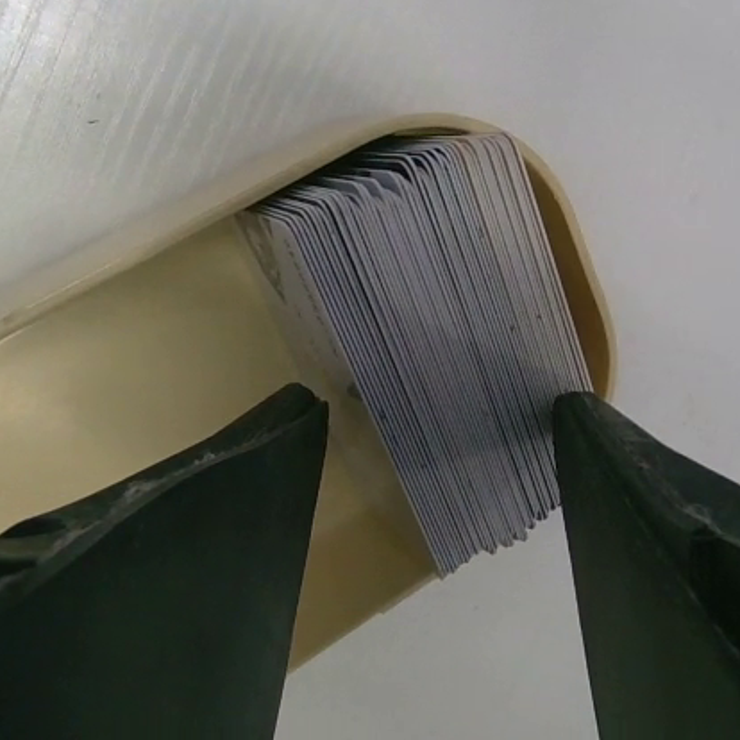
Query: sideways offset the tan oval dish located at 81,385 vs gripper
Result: Roughly 8.2 cm to the left.
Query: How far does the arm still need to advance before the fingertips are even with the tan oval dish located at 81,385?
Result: The tan oval dish located at 81,385 is 0.7 cm ahead.
